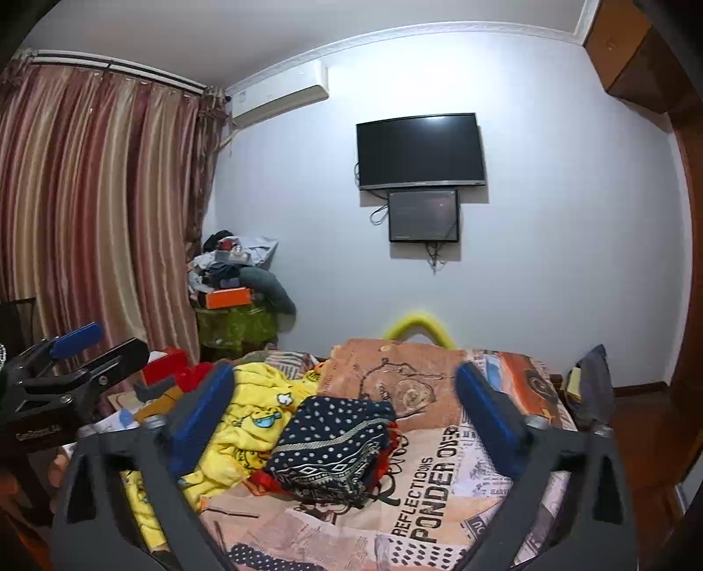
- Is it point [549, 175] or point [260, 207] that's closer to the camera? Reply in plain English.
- Point [549, 175] is closer to the camera.
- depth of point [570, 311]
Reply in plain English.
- Roughly 1.10 m from the viewpoint.
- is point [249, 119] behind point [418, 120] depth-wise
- yes
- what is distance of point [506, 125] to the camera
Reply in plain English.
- Roughly 1.09 m from the viewpoint.
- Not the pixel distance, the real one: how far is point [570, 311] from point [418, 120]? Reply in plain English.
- Straight line: 1.35 m.
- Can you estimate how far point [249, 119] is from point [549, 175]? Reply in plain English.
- Around 2.08 m.
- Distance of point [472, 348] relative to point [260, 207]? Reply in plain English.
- Roughly 1.67 m.
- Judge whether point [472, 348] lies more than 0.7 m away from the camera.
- yes
